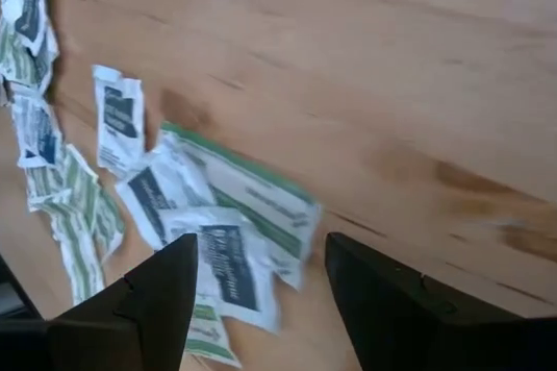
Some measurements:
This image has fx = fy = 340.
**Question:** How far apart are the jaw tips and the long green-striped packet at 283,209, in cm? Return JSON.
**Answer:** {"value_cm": 1.5}

